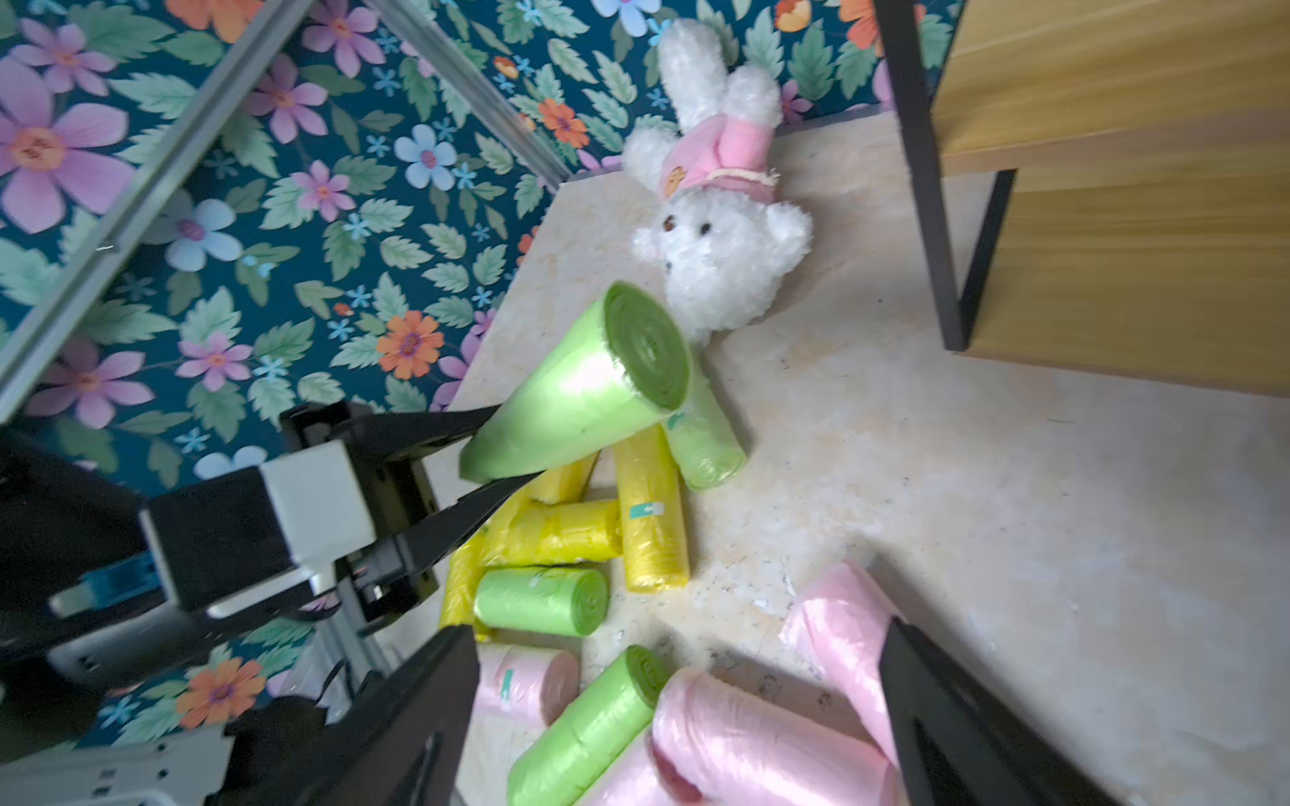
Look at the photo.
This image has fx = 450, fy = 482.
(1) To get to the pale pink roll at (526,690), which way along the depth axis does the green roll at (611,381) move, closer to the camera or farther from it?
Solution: Farther.
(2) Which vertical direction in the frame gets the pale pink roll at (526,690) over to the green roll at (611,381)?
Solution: Up.
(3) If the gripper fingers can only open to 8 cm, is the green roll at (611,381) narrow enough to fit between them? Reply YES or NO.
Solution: YES.
